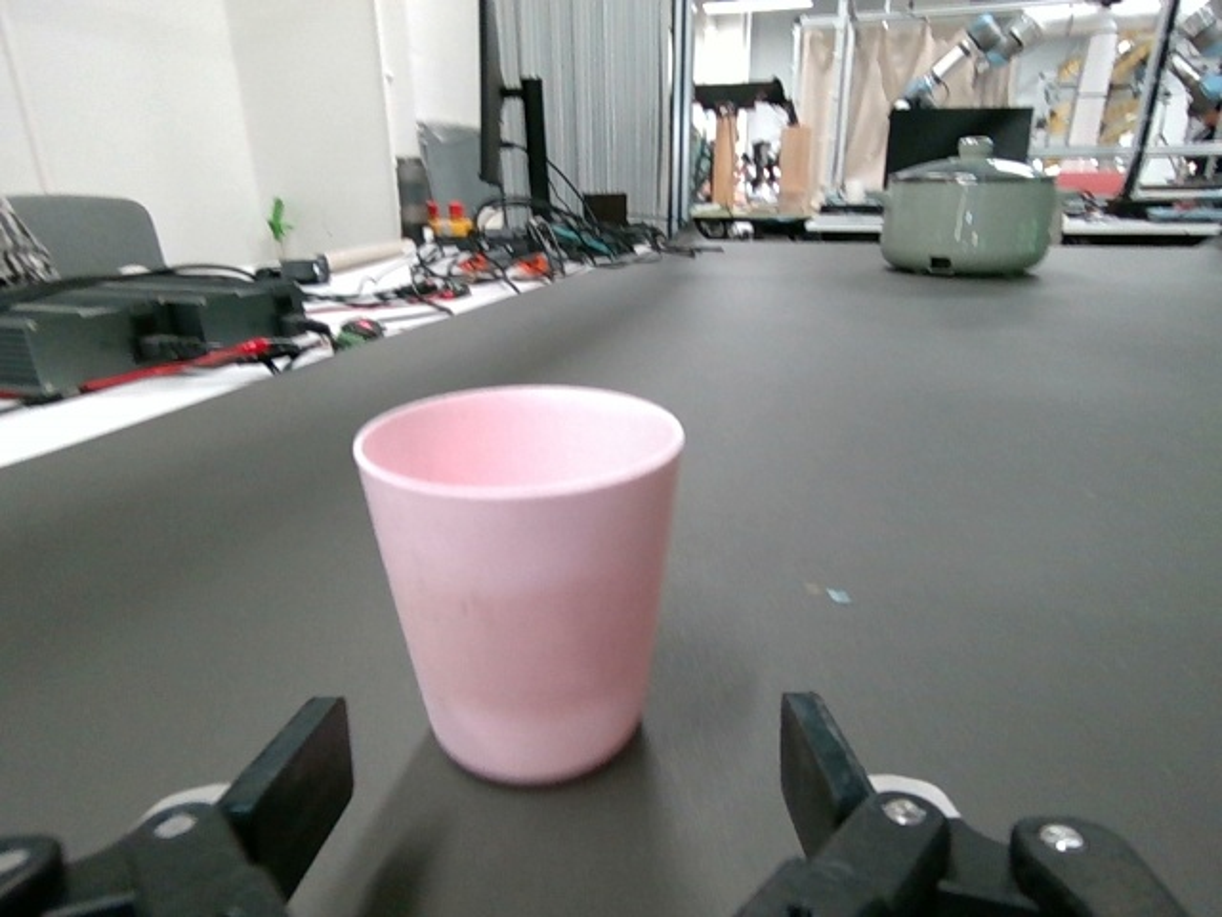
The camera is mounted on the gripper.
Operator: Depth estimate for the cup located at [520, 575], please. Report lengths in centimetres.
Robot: Around 15 centimetres.
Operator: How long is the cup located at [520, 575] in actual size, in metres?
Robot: Around 0.10 metres.
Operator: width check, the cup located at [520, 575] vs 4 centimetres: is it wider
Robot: Yes.
